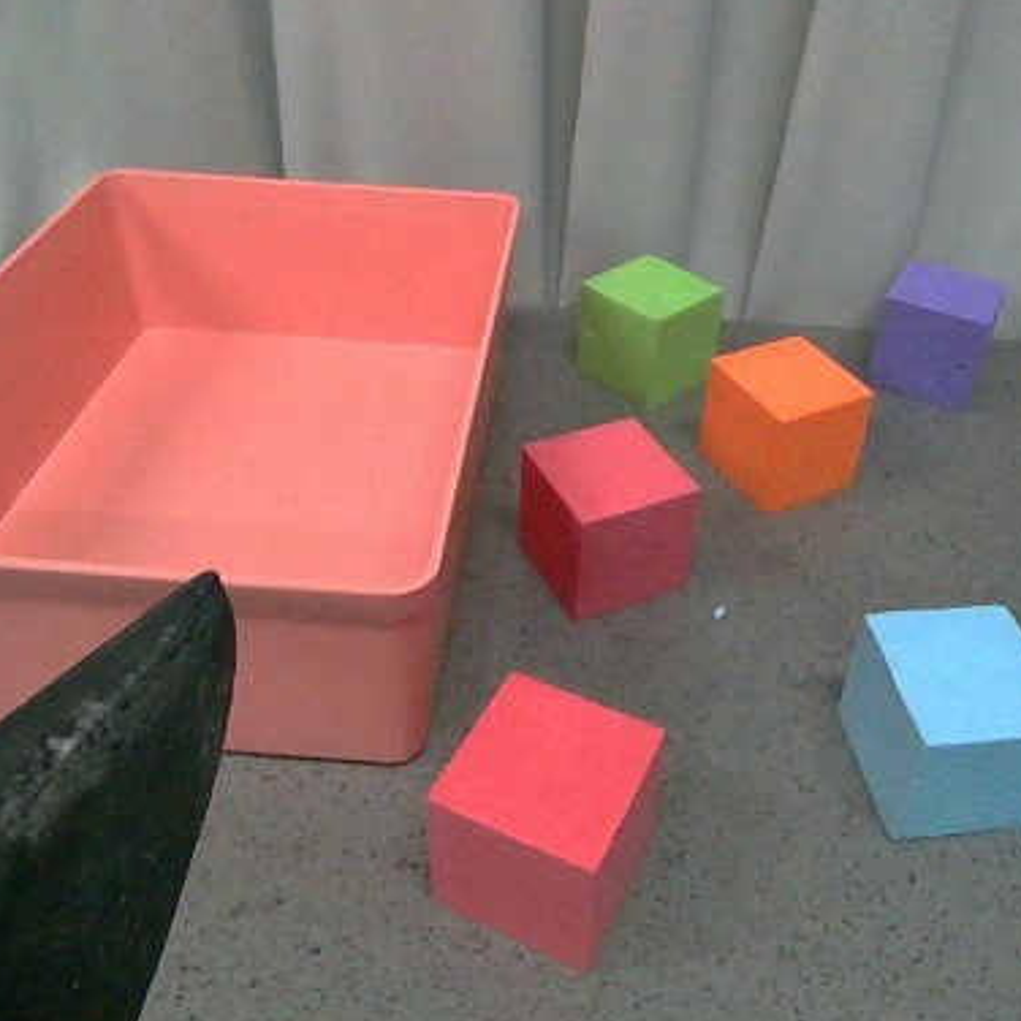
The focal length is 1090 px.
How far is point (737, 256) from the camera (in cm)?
73.6
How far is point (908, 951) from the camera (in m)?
0.37
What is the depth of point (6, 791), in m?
0.07
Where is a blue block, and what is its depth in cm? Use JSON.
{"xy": [965, 734], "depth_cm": 37.6}
